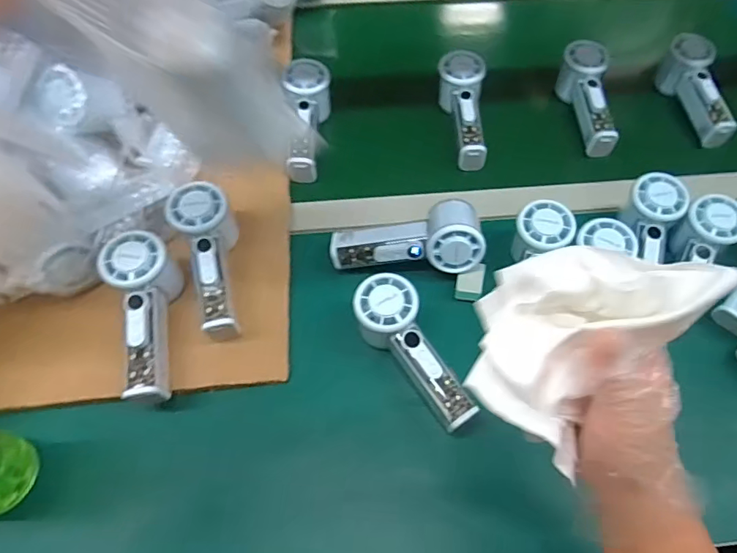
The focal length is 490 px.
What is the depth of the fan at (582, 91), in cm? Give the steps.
Edge pixels: (577, 40), (593, 158)
Real size ~ 15.1 cm
Apparent size = sqrt((593 - 577)**2 + (158 - 40)**2) = 119 px
Distance from the camera = focal length * real size / apparent size = 490 * 15.1 / 119 = 62.2 cm
